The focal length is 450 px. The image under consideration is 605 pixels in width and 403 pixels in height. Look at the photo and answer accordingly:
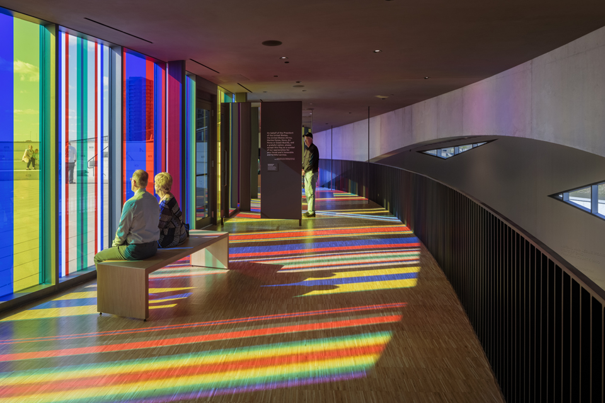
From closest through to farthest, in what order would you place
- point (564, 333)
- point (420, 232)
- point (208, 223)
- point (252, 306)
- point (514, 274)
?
1. point (564, 333)
2. point (514, 274)
3. point (252, 306)
4. point (420, 232)
5. point (208, 223)

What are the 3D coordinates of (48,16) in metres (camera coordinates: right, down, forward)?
(-2.55, -1.85, 4.55)

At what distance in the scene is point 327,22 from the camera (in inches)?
191

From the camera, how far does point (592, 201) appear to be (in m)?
8.51

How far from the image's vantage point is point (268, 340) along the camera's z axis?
3.60 meters

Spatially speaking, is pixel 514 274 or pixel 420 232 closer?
pixel 514 274

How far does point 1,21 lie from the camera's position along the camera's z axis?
14.4ft

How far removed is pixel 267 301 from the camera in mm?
4535

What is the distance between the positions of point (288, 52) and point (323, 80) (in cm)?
269

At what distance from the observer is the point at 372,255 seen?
21.5 feet

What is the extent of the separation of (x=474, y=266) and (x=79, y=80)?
4832 millimetres

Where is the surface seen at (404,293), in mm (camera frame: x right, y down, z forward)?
(1083, 970, 4801)

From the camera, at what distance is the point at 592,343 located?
1675 millimetres

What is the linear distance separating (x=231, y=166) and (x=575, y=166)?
7385mm

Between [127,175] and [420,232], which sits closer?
[127,175]

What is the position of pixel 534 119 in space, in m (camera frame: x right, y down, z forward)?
(3.53, -1.24, 6.89)

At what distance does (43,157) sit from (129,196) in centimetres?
170

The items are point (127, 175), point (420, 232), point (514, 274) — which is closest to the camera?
point (514, 274)

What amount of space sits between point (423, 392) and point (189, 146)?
643 centimetres

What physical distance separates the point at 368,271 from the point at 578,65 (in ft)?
12.2

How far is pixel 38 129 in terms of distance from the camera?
476cm

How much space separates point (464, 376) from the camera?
119 inches

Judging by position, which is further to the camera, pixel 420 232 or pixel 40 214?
pixel 420 232
